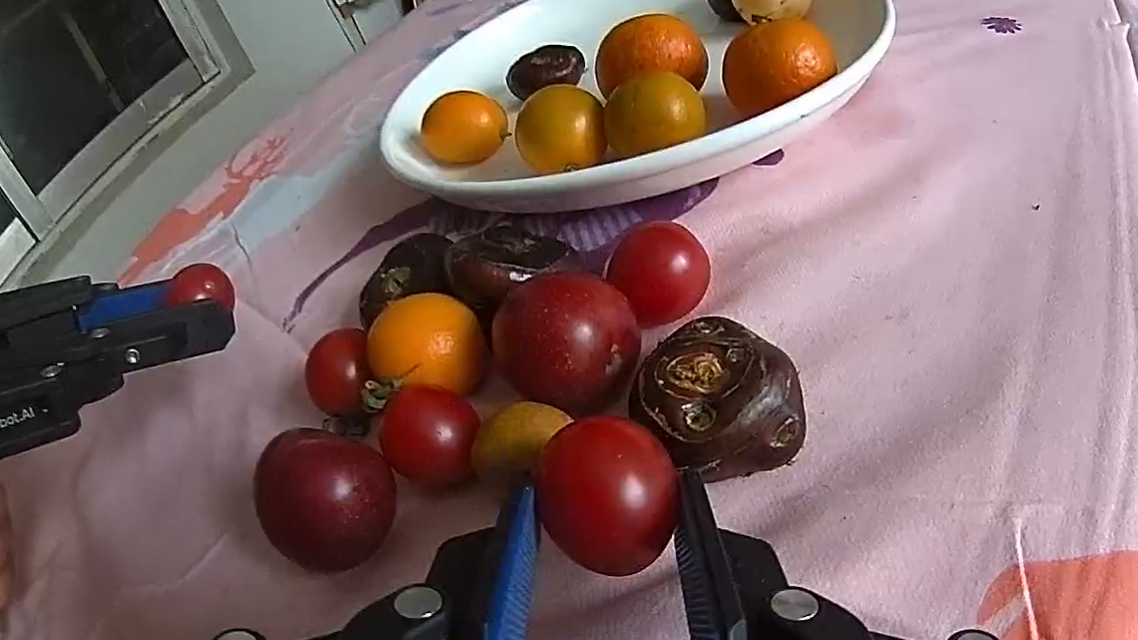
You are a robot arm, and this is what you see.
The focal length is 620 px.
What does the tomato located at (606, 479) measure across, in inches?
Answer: about 1.1 in
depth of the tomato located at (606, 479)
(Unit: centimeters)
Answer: about 11.1 cm
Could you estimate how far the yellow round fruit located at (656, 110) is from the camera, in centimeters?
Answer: about 20.6 cm
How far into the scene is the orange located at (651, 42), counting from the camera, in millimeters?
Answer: about 224 mm
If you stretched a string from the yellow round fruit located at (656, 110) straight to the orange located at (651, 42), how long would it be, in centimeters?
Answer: about 4.1 cm
